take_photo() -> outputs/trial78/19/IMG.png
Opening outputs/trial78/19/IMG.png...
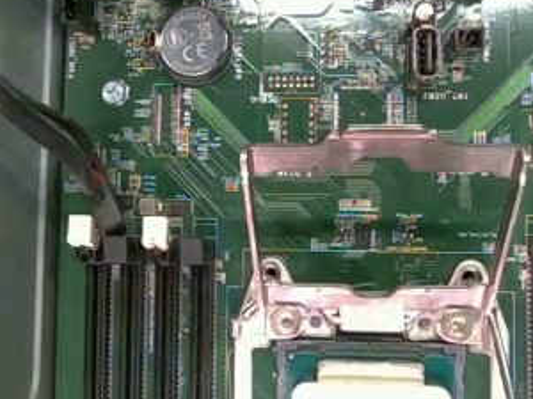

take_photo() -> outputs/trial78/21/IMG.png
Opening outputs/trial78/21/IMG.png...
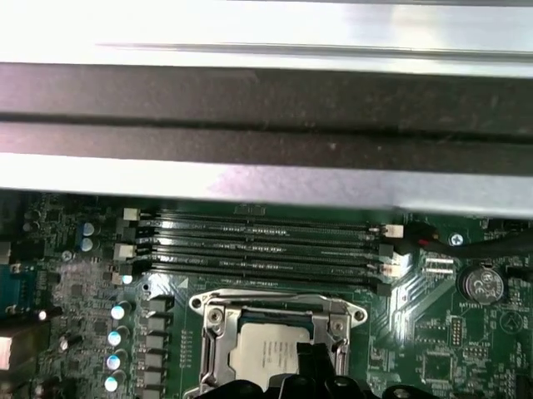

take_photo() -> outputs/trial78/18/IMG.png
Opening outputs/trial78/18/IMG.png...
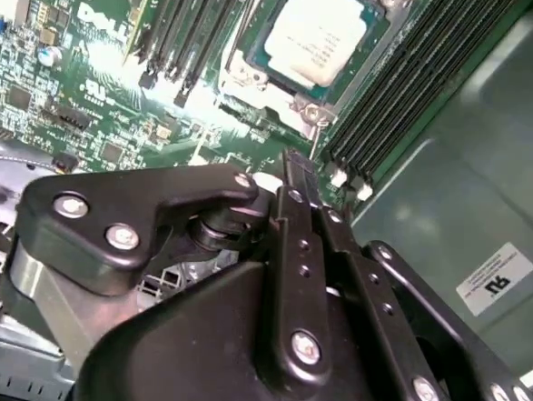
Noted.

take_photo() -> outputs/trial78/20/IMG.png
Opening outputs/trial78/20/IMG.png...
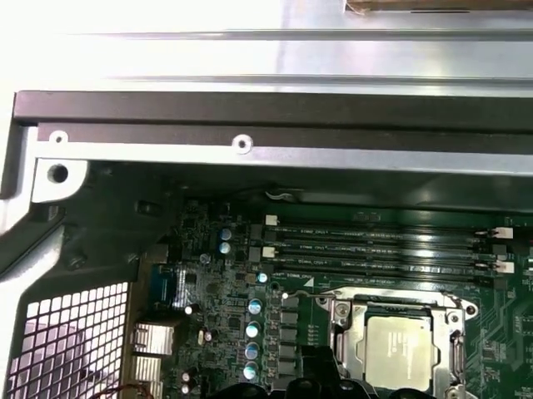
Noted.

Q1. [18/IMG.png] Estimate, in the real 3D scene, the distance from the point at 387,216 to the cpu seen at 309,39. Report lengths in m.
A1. 0.109 meters

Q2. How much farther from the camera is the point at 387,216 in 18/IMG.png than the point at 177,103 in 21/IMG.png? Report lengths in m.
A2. 0.168 meters

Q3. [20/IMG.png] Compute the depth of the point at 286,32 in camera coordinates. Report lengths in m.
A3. 0.243 meters

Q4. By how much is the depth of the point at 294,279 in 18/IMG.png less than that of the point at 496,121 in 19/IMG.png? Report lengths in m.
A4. 0.115 meters

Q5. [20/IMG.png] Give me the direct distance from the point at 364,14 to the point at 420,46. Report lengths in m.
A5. 0.047 meters

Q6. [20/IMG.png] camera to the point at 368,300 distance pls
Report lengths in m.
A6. 0.213 meters

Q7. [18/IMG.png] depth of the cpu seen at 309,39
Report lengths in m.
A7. 0.188 meters

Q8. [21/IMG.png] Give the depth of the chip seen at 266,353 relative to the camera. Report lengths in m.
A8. 0.185 meters

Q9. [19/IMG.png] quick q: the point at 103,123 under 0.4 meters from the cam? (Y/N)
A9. Y

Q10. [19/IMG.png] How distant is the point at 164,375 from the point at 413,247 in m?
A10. 0.078 meters

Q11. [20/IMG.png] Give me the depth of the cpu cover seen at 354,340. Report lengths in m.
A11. 0.203 meters

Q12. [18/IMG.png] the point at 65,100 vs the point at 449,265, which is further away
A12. the point at 65,100

